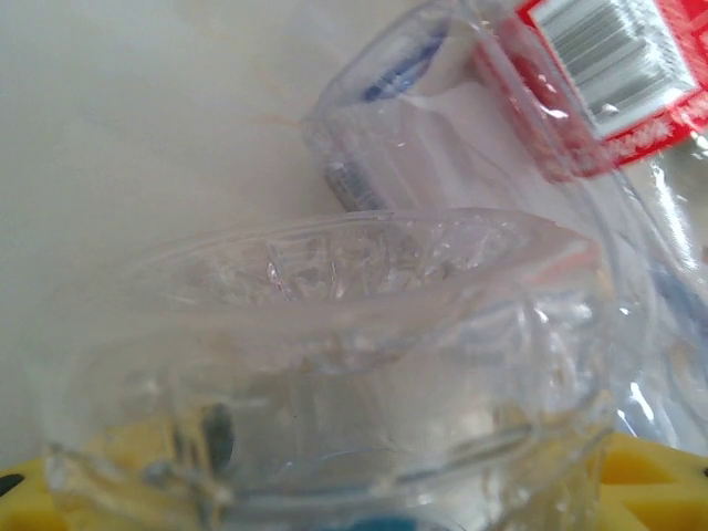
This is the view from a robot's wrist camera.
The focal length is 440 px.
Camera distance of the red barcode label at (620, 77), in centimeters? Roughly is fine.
9 cm
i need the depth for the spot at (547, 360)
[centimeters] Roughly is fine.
14 cm
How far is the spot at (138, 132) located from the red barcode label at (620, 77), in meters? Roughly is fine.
0.11 m
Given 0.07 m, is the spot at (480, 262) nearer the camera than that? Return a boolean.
false
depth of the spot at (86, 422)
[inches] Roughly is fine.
4 in
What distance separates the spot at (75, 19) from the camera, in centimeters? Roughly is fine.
10 cm
